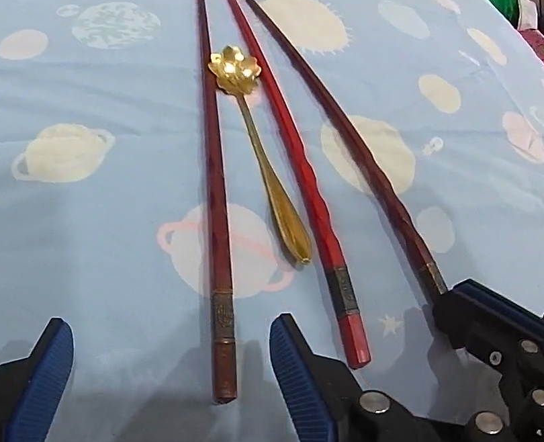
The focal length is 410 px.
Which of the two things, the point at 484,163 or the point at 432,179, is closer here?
the point at 432,179

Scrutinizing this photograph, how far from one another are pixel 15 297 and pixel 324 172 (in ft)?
0.467

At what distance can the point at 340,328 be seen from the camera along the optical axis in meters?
0.156

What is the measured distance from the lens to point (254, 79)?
0.680ft

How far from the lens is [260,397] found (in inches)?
5.35

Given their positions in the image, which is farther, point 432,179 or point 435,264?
point 432,179

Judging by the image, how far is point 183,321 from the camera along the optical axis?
0.463ft

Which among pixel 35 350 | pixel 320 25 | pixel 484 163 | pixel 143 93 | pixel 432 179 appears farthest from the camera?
pixel 320 25

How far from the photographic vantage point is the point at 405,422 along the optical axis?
0.251 ft

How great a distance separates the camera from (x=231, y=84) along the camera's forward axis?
0.654 ft

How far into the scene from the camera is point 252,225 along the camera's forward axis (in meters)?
0.168

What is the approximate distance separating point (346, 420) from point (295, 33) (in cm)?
22.7

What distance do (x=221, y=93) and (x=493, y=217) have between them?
0.545 feet

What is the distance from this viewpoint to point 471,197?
21.4 cm

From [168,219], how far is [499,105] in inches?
10.27

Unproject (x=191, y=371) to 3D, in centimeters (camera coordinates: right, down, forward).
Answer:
(-2.6, 5.2, 13.3)

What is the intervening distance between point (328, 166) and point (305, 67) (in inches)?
2.64

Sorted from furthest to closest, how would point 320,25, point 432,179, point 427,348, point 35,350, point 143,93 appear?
point 320,25
point 432,179
point 143,93
point 427,348
point 35,350

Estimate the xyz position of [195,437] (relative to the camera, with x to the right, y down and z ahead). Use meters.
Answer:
(-0.022, 0.072, 0.123)

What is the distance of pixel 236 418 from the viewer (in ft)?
0.426

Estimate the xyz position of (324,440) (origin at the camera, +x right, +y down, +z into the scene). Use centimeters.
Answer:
(1.3, 4.5, 7.8)

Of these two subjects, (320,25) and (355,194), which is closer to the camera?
(355,194)

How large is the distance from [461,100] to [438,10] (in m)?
0.134
